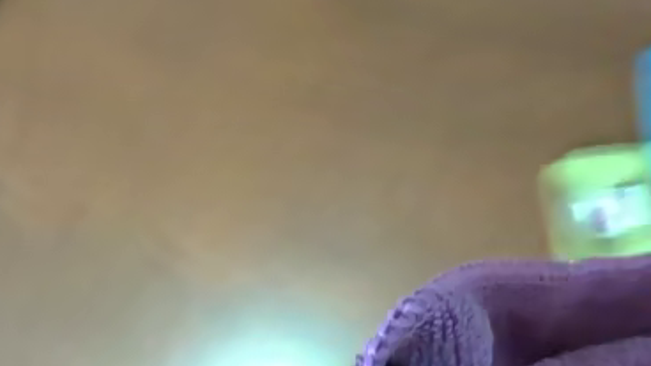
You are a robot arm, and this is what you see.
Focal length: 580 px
Input: depth check: the spot at x=168, y=303 vs the spot at x=16, y=168, which is farther
Answer in a sentence.
Output: Of the spot at x=168, y=303 and the spot at x=16, y=168, the one with the larger depth is the spot at x=16, y=168.
Input: Work out which of the spot at x=211, y=204 and the spot at x=23, y=135 is closer to the camera. Answer in a sentence.
Output: For the spot at x=211, y=204 versus the spot at x=23, y=135, closer to the camera is the spot at x=211, y=204.
Input: Please give distance of the spot at x=168, y=303 from the spot at x=11, y=227. I need it in cm. Answer in a sentence.
Output: Taking depth into account, the spot at x=168, y=303 and the spot at x=11, y=227 are 15.6 centimeters apart.
Input: Please tell me the depth of the spot at x=11, y=227 as seen from the camera. I need it in cm. Answer in a sentence.
Output: The distance from the camera to the spot at x=11, y=227 is 46.3 centimeters.
